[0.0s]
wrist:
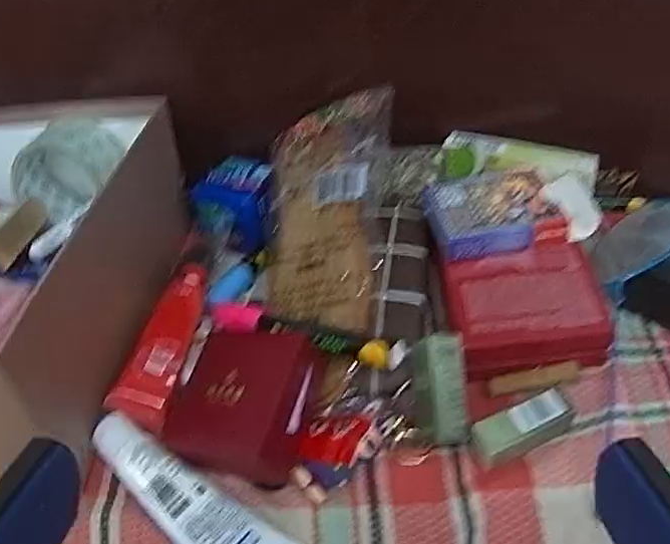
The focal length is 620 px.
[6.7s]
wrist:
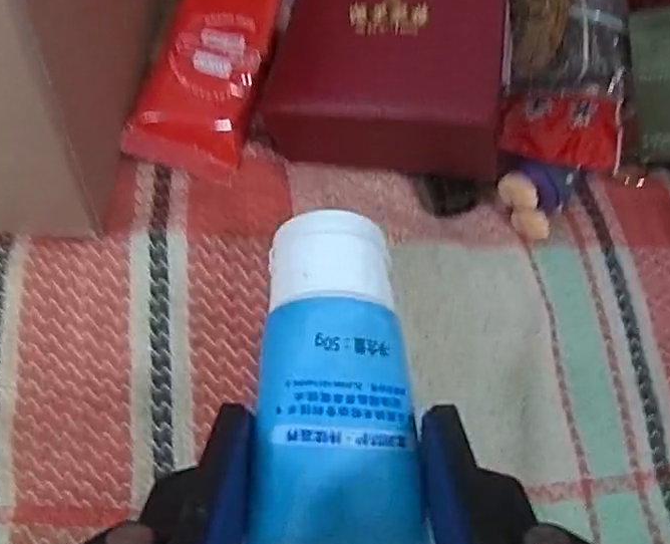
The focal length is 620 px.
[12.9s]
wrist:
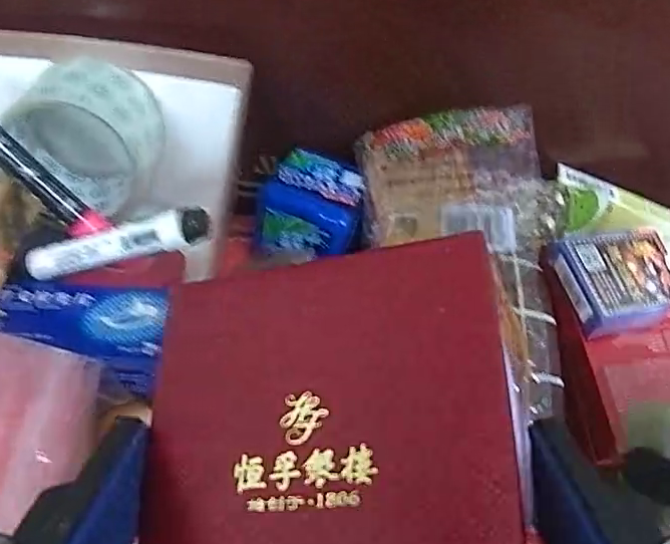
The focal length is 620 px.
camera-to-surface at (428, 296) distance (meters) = 0.111
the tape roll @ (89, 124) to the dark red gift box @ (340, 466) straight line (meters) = 0.242
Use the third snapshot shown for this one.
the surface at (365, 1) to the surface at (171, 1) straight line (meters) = 0.104
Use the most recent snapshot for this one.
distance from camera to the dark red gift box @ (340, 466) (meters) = 0.098
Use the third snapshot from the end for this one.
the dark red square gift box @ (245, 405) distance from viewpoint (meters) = 0.319
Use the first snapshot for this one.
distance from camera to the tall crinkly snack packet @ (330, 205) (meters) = 0.408
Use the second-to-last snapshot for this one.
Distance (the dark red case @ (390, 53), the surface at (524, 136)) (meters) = 0.052
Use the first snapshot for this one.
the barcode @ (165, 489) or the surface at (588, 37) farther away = surface at (588, 37)
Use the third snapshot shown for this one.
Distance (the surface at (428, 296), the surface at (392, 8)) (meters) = 0.250
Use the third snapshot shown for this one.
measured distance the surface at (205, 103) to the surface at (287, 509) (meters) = 0.265
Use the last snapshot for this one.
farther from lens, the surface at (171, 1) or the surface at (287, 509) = surface at (171, 1)
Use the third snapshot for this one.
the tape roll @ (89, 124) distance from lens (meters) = 0.280
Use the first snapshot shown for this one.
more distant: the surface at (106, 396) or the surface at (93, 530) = surface at (106, 396)
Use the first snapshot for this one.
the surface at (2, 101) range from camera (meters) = 0.459
